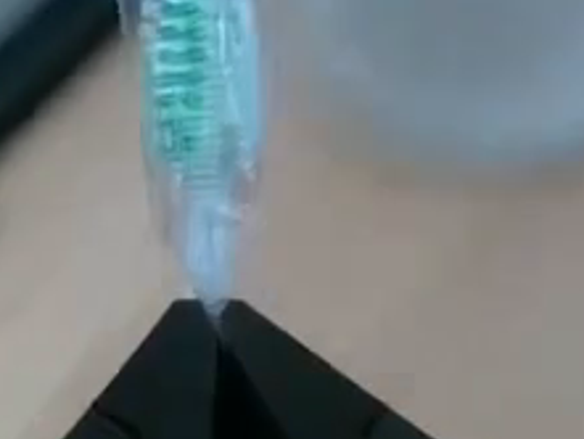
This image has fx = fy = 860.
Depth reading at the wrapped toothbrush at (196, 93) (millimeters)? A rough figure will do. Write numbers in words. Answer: one hundred six millimetres
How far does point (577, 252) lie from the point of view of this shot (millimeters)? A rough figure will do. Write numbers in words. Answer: two hundred thirty-nine millimetres
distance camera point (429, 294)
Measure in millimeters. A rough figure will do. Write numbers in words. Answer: two hundred thirty-seven millimetres
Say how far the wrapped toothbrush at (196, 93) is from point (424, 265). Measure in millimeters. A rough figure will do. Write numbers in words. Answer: one hundred forty-four millimetres
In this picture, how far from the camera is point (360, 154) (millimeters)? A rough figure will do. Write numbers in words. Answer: two hundred fifty-two millimetres
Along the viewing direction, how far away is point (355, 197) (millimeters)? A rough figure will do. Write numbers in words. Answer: two hundred forty-eight millimetres
